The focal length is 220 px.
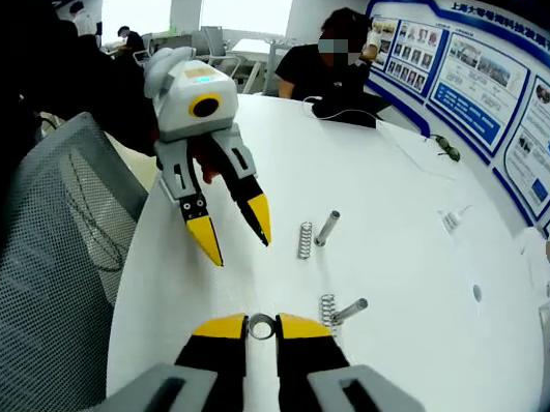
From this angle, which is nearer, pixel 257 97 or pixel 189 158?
pixel 189 158

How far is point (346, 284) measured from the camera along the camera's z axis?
9.96 inches

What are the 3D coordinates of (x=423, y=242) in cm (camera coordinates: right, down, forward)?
(27.3, 6.4, 33.0)

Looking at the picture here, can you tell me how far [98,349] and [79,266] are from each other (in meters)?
0.105

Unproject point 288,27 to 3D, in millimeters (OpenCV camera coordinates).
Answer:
(323, -3486, 3203)

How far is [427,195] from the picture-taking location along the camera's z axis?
444 millimetres

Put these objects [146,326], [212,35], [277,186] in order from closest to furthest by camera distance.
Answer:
[146,326] → [277,186] → [212,35]

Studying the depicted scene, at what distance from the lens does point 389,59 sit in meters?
2.574

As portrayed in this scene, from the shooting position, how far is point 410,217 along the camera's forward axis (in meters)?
0.370

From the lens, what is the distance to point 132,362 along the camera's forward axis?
0.459ft

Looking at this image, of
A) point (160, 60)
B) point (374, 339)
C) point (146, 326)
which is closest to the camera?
point (160, 60)

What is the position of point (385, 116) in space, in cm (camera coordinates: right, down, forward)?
(176.3, -141.8, 293.4)

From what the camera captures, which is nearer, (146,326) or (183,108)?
(183,108)

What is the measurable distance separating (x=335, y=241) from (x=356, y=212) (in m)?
0.081

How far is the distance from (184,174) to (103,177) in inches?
5.85

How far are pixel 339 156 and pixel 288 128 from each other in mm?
142

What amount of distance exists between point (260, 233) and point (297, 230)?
0.328 ft

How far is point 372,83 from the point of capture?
3.162 meters

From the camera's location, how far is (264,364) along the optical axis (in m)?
0.173

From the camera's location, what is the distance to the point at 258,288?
0.760ft

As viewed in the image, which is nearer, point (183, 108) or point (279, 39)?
point (183, 108)

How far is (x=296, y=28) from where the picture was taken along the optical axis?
10.577 feet

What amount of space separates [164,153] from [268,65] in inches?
46.34
